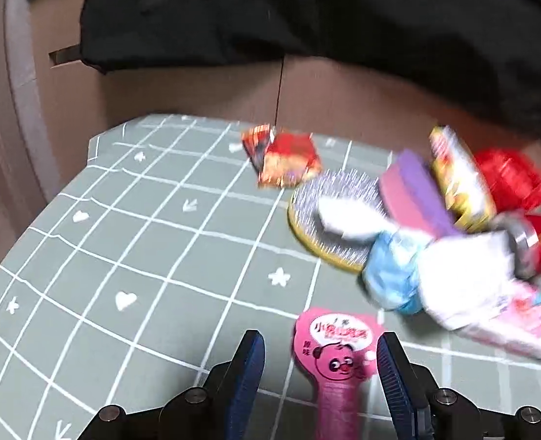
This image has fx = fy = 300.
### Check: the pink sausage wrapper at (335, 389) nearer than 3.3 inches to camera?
No.

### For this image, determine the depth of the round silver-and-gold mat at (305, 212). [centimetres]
About 23.1 centimetres.

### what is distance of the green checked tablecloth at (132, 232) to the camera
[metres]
About 0.221 metres.

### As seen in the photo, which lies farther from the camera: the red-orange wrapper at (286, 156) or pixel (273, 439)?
The red-orange wrapper at (286, 156).

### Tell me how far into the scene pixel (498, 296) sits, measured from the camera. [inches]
About 5.7 inches.

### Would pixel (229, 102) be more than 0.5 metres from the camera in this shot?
No.

